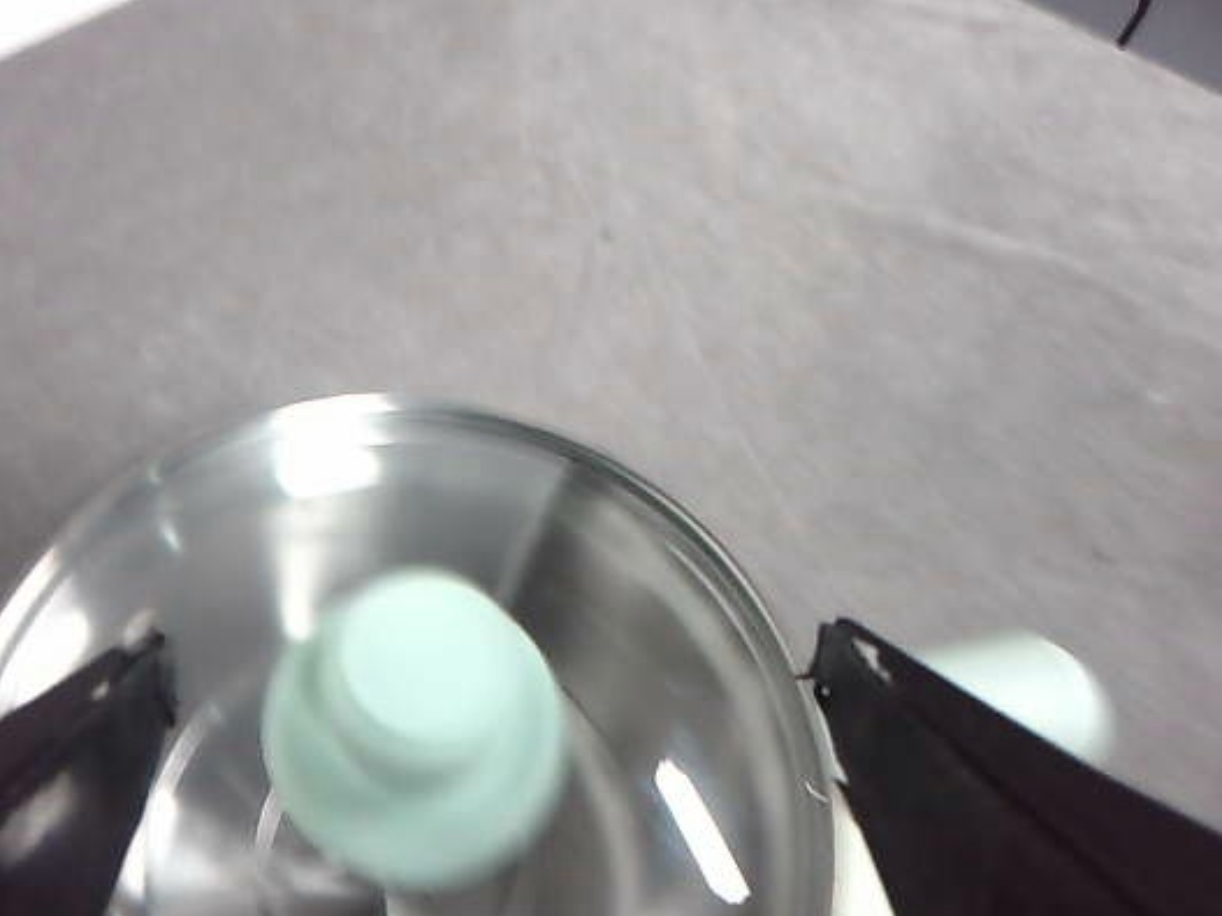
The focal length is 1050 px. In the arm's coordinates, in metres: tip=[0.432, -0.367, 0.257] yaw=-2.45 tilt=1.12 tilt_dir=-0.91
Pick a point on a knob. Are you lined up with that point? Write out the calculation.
Knob: at (416, 720)
Spot straight below the gripper: (484, 846)
Offset right in the picture: about -0.011 m
Offset up in the picture: about 0.009 m
Picture right, in the arm's axes = (cos(yaw), sin(yaw)) = (cos(-2.45), sin(-2.45)) = (-0.770, -0.638)
Picture up, in the arm's axes = (-sin(yaw), cos(yaw)) = (0.638, -0.770)
Move = offset right * picture right + offset up * picture up = -0.011 * (-0.770, -0.638) + 0.009 * (0.638, -0.770) = (0.014, 0.000) m
New position = tip + move = (0.432, -0.367) + (0.014, 0.000) = (0.446, -0.367) m
Distance to move = sqrt(0.014^2 + 0.000^2) = 0.014 m
Lined up (within 0.02 m)? 0.014 < 0.02, so yes
